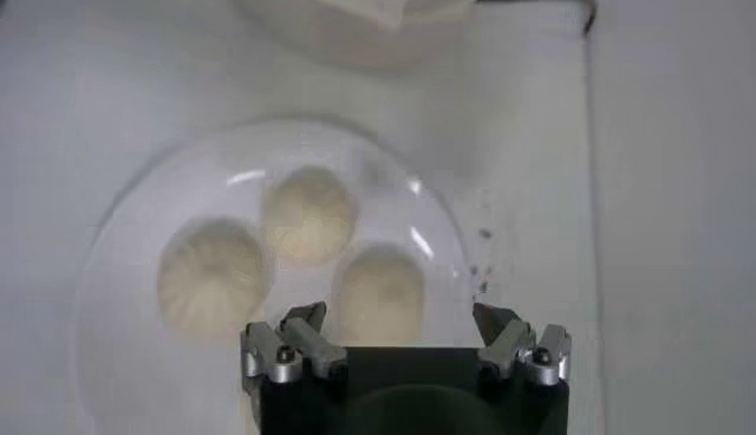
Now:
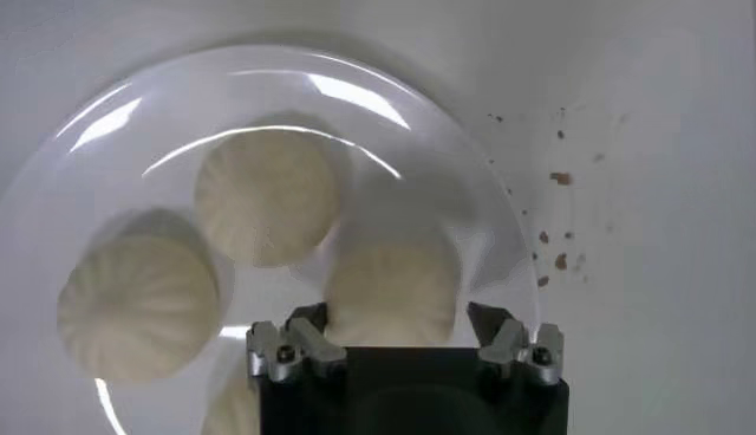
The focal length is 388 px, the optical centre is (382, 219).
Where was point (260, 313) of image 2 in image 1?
[301, 265]
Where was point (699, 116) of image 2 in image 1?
[590, 171]
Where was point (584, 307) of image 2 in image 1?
[516, 285]
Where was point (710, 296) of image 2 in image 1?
[593, 286]
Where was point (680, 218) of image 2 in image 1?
[577, 233]
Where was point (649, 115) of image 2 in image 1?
[561, 165]
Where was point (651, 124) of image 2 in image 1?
[562, 172]
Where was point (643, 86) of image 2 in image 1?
[558, 147]
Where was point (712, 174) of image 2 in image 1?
[597, 208]
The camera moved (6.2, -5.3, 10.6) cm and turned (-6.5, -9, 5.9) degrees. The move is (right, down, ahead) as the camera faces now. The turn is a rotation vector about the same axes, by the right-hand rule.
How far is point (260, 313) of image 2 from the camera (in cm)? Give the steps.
Match in image 1: (301, 265)
Lens distortion: small
Without the rotation = (301, 265) rotated by (6.5, 9, -5.9) degrees = (366, 225)
Shift in x = 366 − 260 = 106 px
Pixels from centre = 366 − 382 = -16 px
Depth = (focal length × move right − pixels from centre × move ahead) / shift = (388 × 6.2 − (-16) × 10.6) / 106 = (2405.6 − (-169.6)) / 106 = 2575.2 / 106 = 24.3 cm
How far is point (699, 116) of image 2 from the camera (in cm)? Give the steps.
Match in image 1: (590, 171)
Lens distortion: small
Without the rotation = (590, 171) rotated by (6.5, 9, -5.9) degrees = (674, 90)
Shift in y = 90 − 116 = -26 px
Pixels from centre = 90 − 219 = -129 px
Depth = (focal length × move down − pixels from centre × move ahead) / shift = (388 × (-5.3) − (-129) × 10.6) / (-26) = (-2056.4 − (-1367.4)) / (-26) = -689 / (-26) = 26.5 cm
